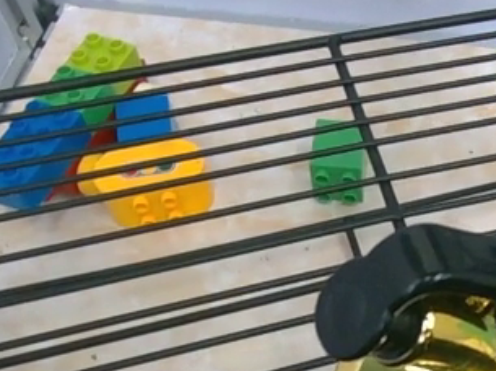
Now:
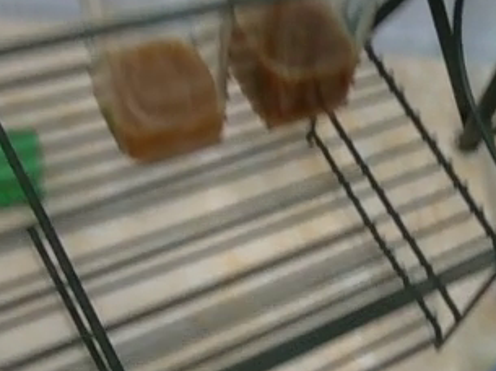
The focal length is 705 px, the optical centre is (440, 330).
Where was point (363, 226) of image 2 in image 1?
out of view
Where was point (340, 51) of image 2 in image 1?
out of view
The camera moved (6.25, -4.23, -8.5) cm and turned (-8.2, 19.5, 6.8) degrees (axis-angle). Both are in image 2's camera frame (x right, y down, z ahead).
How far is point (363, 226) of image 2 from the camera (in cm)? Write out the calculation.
In image 1: out of view, so can't triangulate
Depth by eye ≈ 54.1 cm
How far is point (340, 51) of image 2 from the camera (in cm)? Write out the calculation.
In image 1: out of view, so can't triangulate
Depth by eye ≈ 36.6 cm
